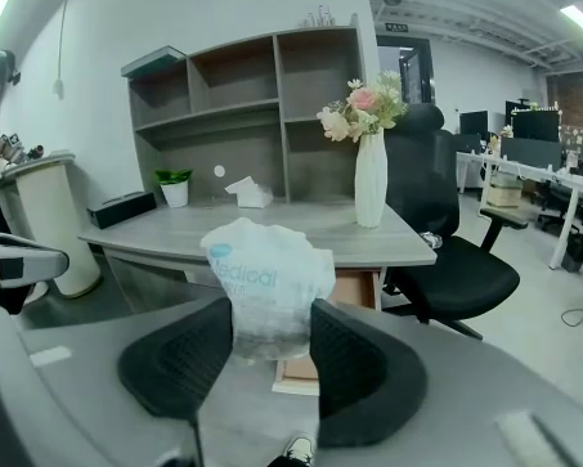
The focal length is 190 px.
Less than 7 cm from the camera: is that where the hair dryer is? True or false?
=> I don't see any hair dryer in this image.
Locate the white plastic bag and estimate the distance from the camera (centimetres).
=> (267, 274), 10.9 cm
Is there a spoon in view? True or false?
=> False
